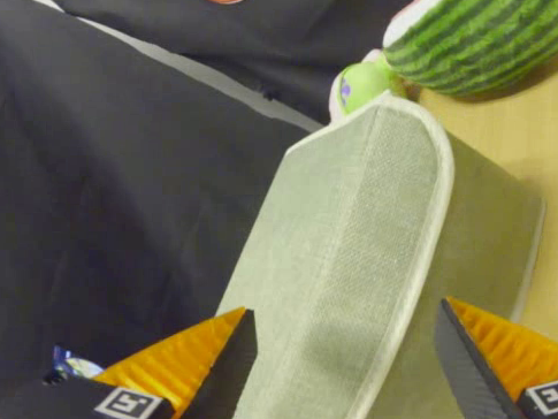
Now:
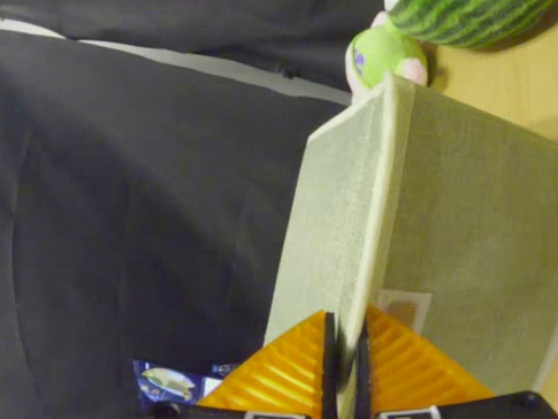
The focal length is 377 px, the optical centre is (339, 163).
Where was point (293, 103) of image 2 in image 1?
[267, 123]
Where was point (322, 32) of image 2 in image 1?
[311, 60]
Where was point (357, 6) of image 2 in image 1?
[350, 41]
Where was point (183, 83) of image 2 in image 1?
[165, 81]
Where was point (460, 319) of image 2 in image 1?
[415, 322]
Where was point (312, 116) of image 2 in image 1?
[282, 138]
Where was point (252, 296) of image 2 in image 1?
[185, 304]
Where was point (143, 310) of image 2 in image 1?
[74, 298]
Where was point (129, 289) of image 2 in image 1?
[65, 275]
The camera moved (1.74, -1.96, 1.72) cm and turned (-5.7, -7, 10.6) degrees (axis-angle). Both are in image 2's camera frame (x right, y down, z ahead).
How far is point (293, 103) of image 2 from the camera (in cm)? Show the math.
Match in image 1: (267, 123)
Lens distortion: too large to triangulate
Estimated depth ≈ 106.6 cm
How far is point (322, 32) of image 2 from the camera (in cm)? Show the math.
Match in image 1: (311, 60)
Lens distortion: too large to triangulate
Estimated depth ≈ 82.9 cm
